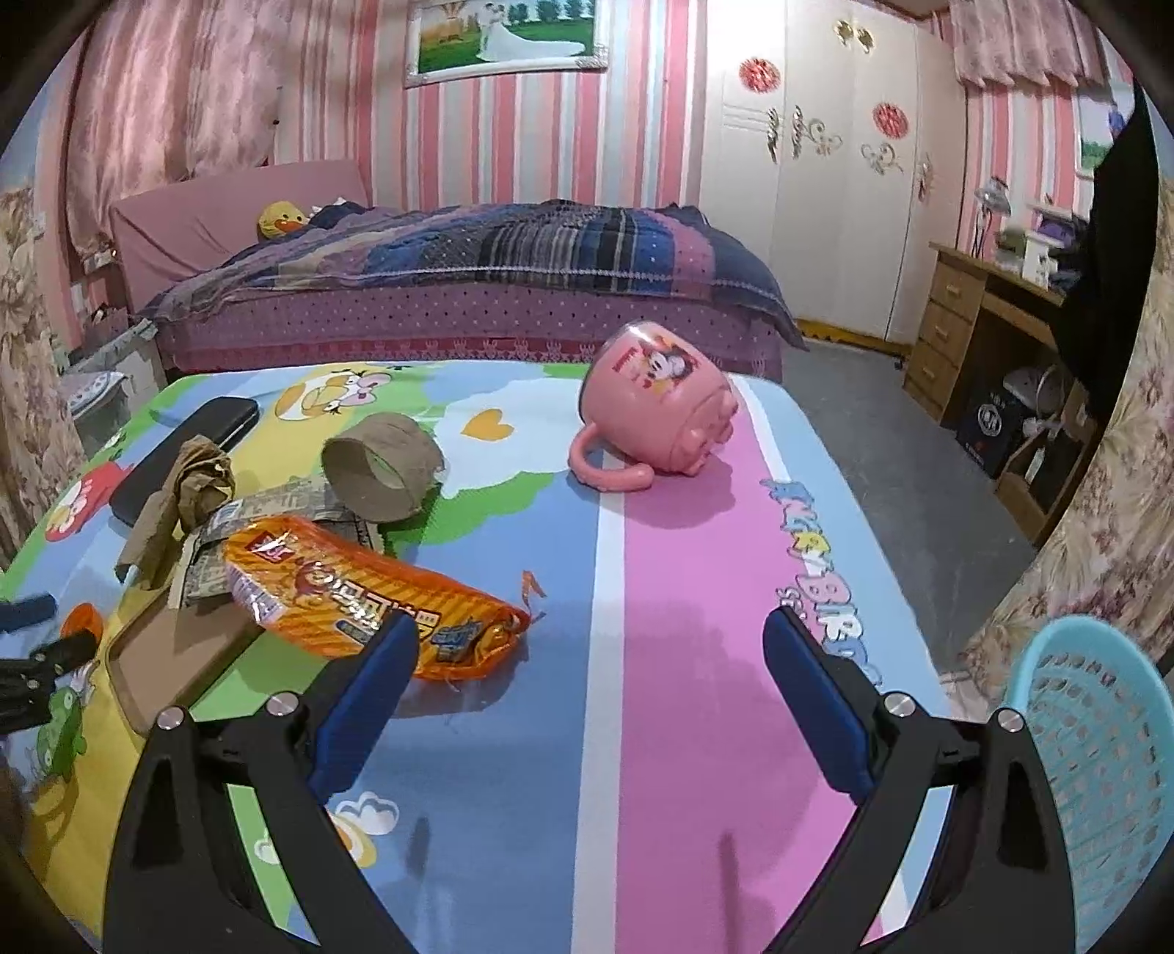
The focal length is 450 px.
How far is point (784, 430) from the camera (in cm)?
31.1
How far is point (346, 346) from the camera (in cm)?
103.3
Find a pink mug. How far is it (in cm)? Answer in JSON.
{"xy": [654, 412], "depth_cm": 23.5}
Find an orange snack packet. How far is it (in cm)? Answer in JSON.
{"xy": [367, 588], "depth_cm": 17.2}
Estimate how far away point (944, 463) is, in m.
1.25
